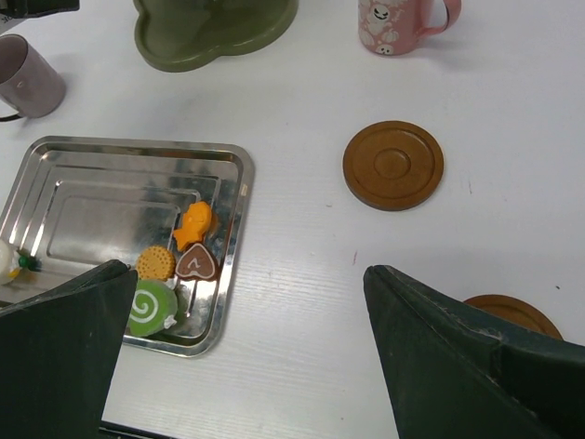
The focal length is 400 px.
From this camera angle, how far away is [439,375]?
0.095m

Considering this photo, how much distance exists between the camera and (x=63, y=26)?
639 millimetres

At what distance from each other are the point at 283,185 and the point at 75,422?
40.1 centimetres

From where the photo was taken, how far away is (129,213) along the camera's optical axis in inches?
19.69

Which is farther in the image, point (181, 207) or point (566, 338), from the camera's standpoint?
point (181, 207)

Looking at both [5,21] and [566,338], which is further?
[566,338]

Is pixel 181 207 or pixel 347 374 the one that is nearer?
pixel 347 374

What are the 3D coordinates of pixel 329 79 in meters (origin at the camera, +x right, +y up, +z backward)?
(0.047, 0.182, -0.526)

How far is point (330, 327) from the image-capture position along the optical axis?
425 mm

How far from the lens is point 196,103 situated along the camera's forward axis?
1.788ft

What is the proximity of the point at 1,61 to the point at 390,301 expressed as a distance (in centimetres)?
66.9

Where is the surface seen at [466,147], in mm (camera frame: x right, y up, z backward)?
(194, 81, -470)

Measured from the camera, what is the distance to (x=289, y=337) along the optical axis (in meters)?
0.427

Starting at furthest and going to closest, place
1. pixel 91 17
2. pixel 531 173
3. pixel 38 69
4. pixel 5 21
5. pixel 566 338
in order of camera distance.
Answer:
pixel 91 17 → pixel 38 69 → pixel 531 173 → pixel 566 338 → pixel 5 21

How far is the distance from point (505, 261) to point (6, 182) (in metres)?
0.655

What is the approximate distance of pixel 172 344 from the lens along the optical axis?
0.433 m

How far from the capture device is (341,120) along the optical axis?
50.4 centimetres

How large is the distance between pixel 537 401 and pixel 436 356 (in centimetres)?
3.2

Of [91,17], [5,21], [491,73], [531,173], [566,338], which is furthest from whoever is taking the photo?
[91,17]

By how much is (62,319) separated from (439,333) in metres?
0.088

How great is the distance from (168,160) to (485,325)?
48.4 cm

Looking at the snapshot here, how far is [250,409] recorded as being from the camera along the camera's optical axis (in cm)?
40.9

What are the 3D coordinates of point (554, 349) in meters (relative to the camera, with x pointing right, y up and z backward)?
(0.047, -0.023, -0.076)
